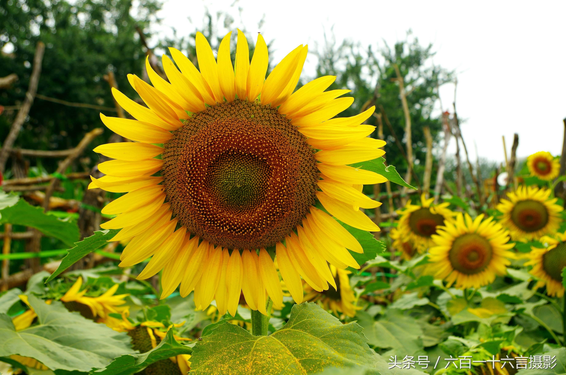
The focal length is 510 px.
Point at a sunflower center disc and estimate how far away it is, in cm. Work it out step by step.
Position in the image: (239, 175)
Edge pixels: (163, 152), (314, 198)
Span in the image = √((314 − 163)² + (198 − 152)²) = 158 px
True span ≈ 15.1 cm
Depth = focal length × true span / span in the image = 510 × 15.1 / 158 = 48.7 cm
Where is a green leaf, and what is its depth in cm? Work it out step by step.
Position in the image: (83, 250)
Edge pixels: (45, 280), (119, 229)
Span in the image = √((119 − 45)² + (280 − 229)²) = 90 px
True span ≈ 8.1 cm
Depth = focal length × true span / span in the image = 510 × 8.1 / 90 = 45.9 cm
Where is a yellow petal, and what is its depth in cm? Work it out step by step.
Position in the image: (125, 183)
Edge pixels: (89, 185), (162, 180)
Span in the image = √((162 − 89)² + (185 − 180)²) = 73 px
True span ≈ 6.9 cm
Depth = focal length × true span / span in the image = 510 × 6.9 / 73 = 48.2 cm
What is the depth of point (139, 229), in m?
0.480
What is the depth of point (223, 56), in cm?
45.3
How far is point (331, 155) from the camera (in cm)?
46.6
